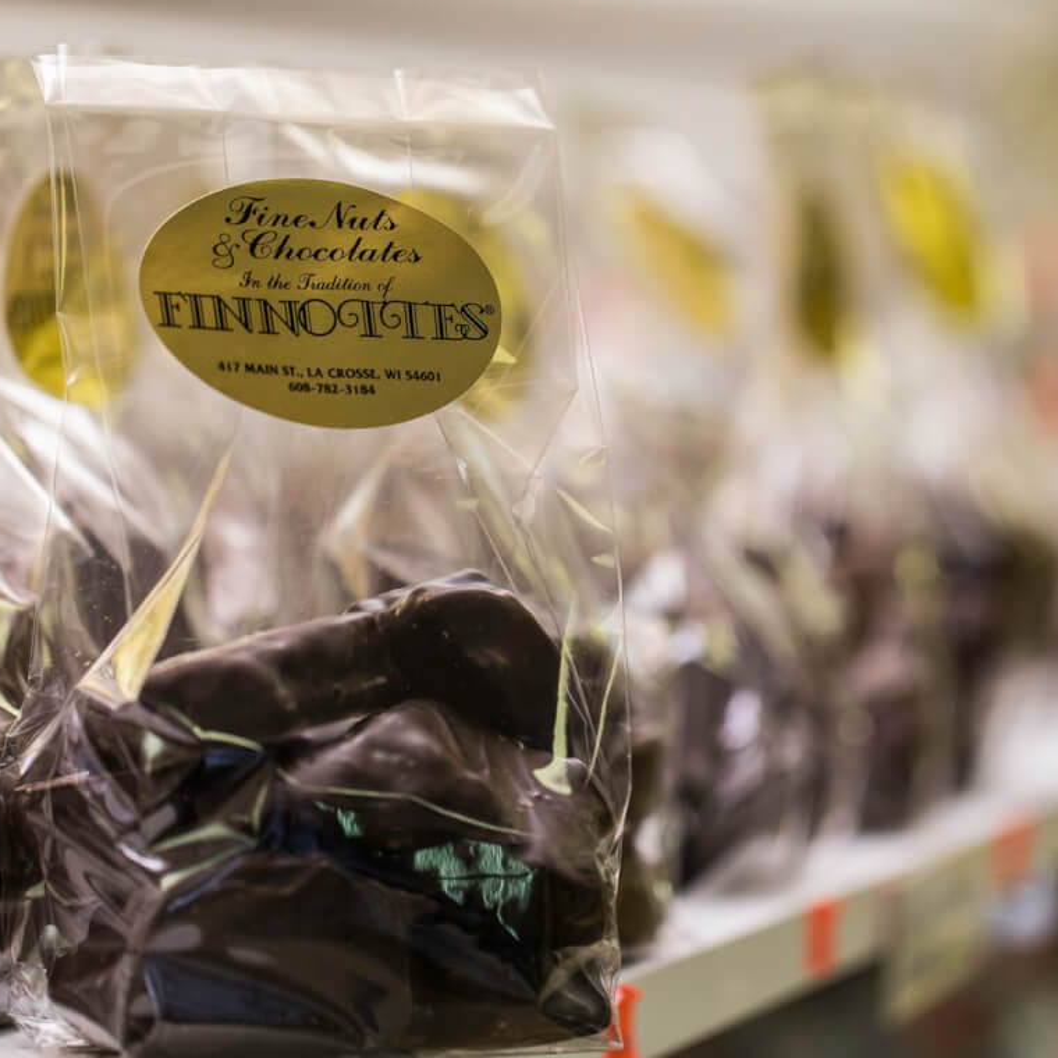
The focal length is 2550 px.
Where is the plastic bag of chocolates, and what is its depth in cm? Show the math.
Location: (673, 536)
Edges: (642, 130), (735, 887)
Size in the image = √((735 - 642)² + (887 - 130)²) = 763 px
Real size ≈ 15.1 cm
Distance from the camera = focal length · real size / size in the image = 2550 · 15.1 / 763 = 50.5 cm
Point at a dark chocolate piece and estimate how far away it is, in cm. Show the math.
Location: (375, 666)
Edges: (141, 695), (554, 649)
Size in the image = √((554 - 141)² + (695 - 649)²) = 416 px
Real size ≈ 6.1 cm
Distance from the camera = focal length · real size / size in the image = 2550 · 6.1 / 416 = 37.4 cm
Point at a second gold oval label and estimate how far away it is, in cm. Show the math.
Location: (322, 301)
Edges: (142, 267), (497, 338)
Size in the image = √((497 - 142)² + (338 - 267)²) = 362 px
Real size ≈ 5.3 cm
Distance from the camera = focal length · real size / size in the image = 2550 · 5.3 / 362 = 37.3 cm
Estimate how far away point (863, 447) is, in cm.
57.5
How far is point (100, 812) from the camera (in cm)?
35.8
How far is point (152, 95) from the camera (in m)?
0.39
